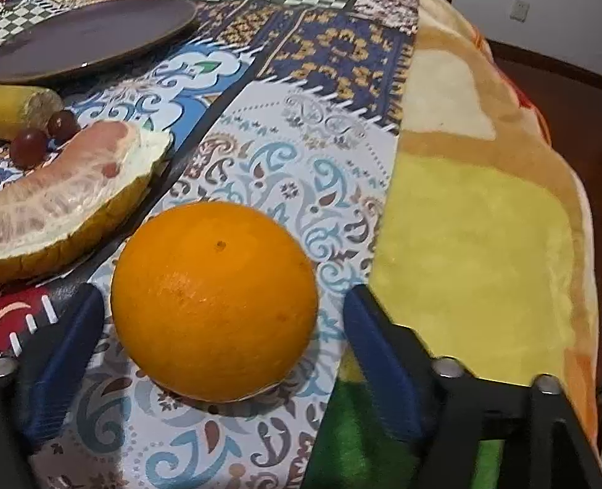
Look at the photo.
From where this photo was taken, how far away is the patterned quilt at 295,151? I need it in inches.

approx. 7.1in

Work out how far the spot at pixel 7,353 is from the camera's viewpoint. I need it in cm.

approx. 10.1cm

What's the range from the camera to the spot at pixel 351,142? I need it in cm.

approx. 19.9cm

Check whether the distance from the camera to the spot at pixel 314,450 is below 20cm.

yep

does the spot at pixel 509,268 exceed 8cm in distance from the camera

yep

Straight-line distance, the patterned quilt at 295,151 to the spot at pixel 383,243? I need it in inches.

approx. 2.4in

